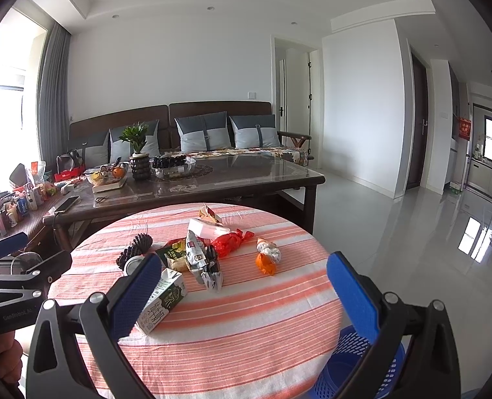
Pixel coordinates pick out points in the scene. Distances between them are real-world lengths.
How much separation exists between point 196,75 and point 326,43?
2.13m

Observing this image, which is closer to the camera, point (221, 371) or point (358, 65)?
point (221, 371)

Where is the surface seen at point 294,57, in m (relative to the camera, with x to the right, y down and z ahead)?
(0.890, -2.585, 2.889)

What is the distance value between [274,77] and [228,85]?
27.42 inches

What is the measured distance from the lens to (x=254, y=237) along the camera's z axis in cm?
51.2

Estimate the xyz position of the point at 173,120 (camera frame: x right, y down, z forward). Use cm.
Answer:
(-82.7, -90.3, 204.3)

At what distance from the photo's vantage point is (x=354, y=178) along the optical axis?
2.56 meters

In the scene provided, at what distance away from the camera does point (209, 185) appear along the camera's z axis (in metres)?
0.82

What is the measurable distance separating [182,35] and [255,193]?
2368mm

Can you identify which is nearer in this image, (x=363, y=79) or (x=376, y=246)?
(x=376, y=246)

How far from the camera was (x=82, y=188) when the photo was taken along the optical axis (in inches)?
32.71

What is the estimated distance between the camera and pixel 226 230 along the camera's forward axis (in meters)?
0.48

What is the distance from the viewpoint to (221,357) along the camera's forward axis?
211mm

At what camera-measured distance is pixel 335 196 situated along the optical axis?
2069mm

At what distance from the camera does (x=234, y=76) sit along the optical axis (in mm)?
2208

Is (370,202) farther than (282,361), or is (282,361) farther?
(370,202)

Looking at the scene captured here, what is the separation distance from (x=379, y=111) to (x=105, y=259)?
2.80m

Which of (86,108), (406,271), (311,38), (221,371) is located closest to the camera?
(221,371)

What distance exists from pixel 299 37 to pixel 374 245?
3.01m

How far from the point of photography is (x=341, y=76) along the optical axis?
226.9cm

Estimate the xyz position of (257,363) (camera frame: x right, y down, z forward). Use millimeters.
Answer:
(16, 222, 202)

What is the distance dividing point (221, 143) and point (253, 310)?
6.778ft

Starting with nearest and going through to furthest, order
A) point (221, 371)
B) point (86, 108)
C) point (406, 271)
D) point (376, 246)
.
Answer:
point (221, 371) < point (406, 271) < point (376, 246) < point (86, 108)
